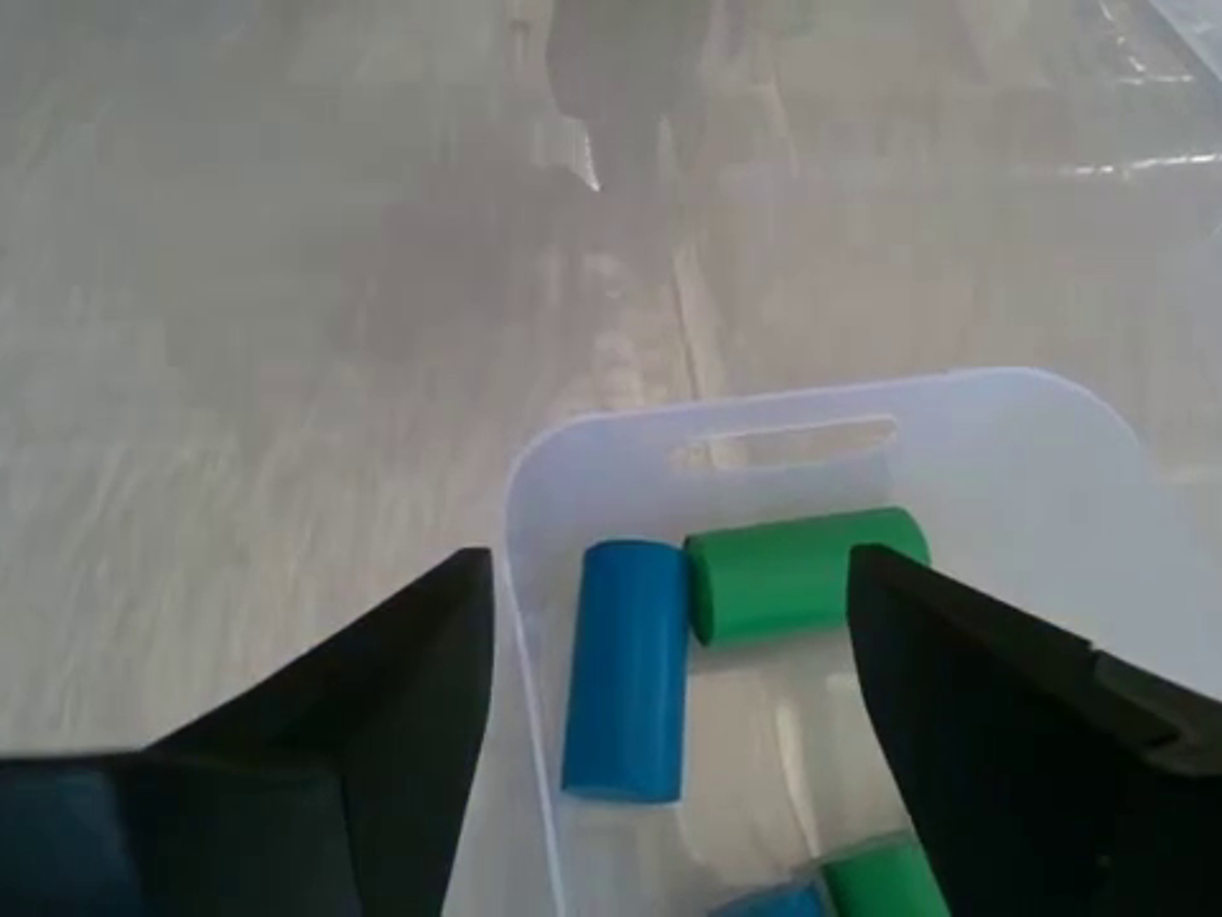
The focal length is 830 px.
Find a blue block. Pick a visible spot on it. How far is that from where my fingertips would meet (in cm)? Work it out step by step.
Where the fingertips would meet: pixel (665, 598), depth ≈ 10.9 cm
Blue block: pixel (627, 683), depth ≈ 19.6 cm
Ahead = object depth − fingertip depth = 19.6 − 10.9 = 8.7 cm
Right of the fingertips ≈ 0.0 cm
Down from the fingertips ≈ 3.5 cm
Distance = √(ahead² + right² + down²) = √(8.7² + 0.0² + 3.5²) = 9.4 cm
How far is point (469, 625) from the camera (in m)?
0.089
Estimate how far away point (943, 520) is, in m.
0.260
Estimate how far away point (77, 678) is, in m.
0.221
